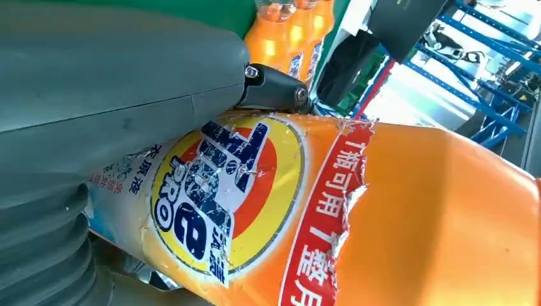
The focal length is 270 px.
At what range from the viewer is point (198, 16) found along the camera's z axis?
0.342 metres
